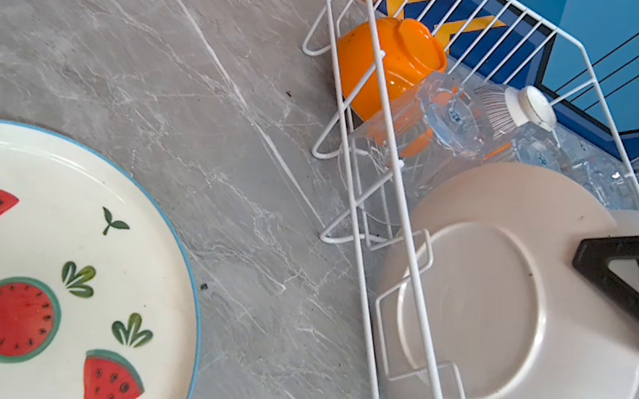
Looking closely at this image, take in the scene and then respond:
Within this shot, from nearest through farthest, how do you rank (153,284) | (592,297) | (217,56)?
1. (592,297)
2. (153,284)
3. (217,56)

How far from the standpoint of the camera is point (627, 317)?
249 millimetres

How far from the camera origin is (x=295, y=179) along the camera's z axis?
399 mm

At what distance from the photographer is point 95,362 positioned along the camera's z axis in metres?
0.244

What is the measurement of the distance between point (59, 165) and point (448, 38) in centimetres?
55.3

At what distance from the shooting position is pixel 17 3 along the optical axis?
0.315 metres

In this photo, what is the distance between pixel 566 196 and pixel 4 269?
0.306m

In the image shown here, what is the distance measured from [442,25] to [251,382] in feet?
1.718

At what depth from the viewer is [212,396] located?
283 mm

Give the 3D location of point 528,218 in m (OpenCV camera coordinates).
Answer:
(0.117, 0.010, 0.290)

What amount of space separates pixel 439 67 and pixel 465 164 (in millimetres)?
131

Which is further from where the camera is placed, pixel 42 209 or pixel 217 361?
pixel 217 361

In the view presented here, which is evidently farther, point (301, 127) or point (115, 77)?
point (301, 127)

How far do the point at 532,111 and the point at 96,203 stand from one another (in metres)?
0.426

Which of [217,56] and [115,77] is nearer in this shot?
[115,77]

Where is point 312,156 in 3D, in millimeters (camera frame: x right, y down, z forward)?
(-9, -34, 422)

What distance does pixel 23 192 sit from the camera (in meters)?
0.257

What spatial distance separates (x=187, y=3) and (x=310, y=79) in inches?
5.00

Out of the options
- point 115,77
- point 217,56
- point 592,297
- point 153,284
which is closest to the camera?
point 592,297

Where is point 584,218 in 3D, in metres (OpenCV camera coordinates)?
(0.141, 0.010, 0.278)

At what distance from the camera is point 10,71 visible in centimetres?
29.2

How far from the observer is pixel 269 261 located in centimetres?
34.9

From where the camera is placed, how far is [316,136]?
17.16 inches
